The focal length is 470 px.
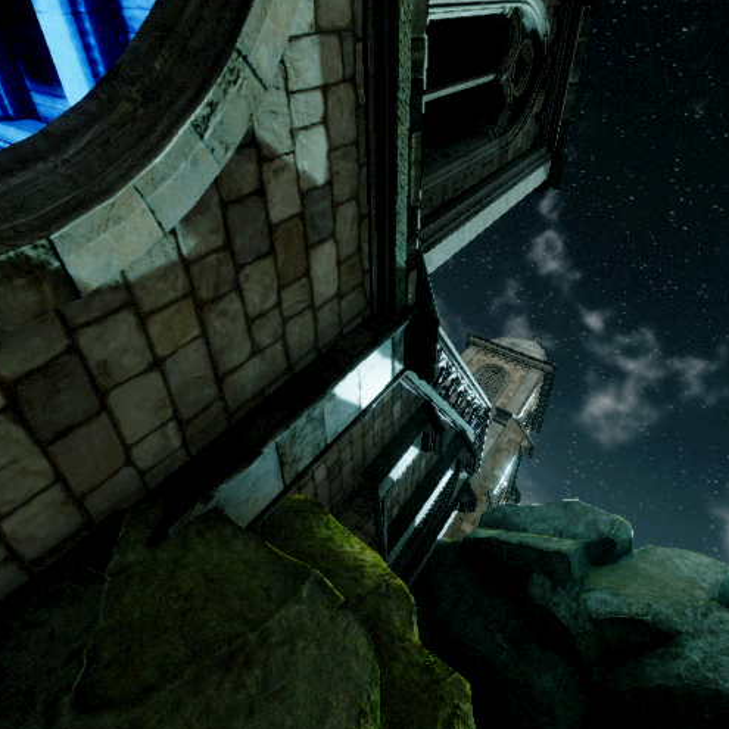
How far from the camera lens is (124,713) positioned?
2.21 meters

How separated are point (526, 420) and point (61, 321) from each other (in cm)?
2868

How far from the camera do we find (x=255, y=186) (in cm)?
288

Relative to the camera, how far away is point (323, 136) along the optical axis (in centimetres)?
317

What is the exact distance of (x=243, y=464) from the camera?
329cm

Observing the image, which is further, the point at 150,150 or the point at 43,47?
the point at 43,47

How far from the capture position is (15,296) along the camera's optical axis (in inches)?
79.8

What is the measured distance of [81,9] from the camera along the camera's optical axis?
5042 mm

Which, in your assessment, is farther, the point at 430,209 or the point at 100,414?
the point at 430,209

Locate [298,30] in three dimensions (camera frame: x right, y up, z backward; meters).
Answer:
(-0.39, 1.98, -2.66)

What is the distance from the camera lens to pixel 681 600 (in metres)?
10.8

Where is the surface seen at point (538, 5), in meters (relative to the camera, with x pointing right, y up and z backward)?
(2.58, 5.34, -6.45)

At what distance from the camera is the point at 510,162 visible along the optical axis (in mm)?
7832

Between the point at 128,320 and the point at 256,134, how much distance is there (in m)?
1.29

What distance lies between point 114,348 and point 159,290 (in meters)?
0.38

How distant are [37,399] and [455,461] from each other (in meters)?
12.4

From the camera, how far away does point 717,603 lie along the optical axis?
427 inches

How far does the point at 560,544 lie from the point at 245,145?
1262 cm

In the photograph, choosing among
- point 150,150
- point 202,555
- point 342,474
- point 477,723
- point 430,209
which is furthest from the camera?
point 477,723

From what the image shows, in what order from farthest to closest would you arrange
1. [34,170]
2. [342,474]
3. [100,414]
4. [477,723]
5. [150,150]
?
[477,723] > [342,474] > [100,414] > [150,150] > [34,170]

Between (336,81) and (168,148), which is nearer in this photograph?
(168,148)

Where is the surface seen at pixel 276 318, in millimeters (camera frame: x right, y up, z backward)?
(-648, 347, -3520)

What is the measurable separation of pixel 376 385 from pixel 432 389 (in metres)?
6.10
